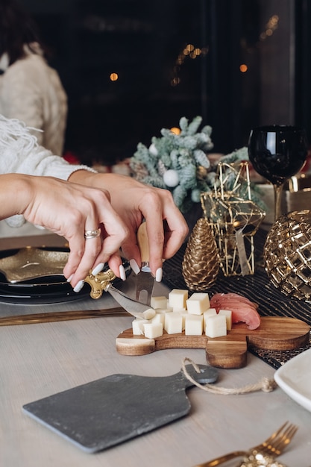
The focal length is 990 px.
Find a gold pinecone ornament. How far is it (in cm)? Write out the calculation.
Position in the image: (200, 257)
Edges: (198, 290), (203, 217)
Span in the image = √((203 - 198)² + (290 - 217)²) = 73 px
True span ≈ 11.9 cm
Distance from the camera = focal length · true span / span in the image = 990 · 11.9 / 73 = 161.4 cm
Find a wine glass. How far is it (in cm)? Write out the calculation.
Position in the image: (277, 155)
Edges: (274, 220), (278, 124)
Span in the image = √((278 - 274)² + (220 - 124)²) = 96 px
True span ≈ 16.4 cm
Distance from the camera = focal length · true span / span in the image = 990 · 16.4 / 96 = 169.1 cm
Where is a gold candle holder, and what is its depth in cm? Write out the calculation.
Position in the image: (233, 218)
Edges: (229, 164), (238, 274)
Span in the image = √((238 - 229)² + (274 - 164)²) = 110 px
True span ≈ 19.5 cm
Distance from the camera = focal length · true span / span in the image = 990 · 19.5 / 110 = 175.5 cm
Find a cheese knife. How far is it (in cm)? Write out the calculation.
Position in the image: (145, 269)
Edges: (142, 222), (145, 303)
Span in the image = √((145 - 142)² + (303 - 222)²) = 81 px
True span ≈ 12.4 cm
Distance from the camera = focal length · true span / span in the image = 990 · 12.4 / 81 = 151.6 cm
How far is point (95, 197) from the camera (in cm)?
138.3
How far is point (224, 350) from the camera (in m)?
1.325
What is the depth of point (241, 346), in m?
1.333
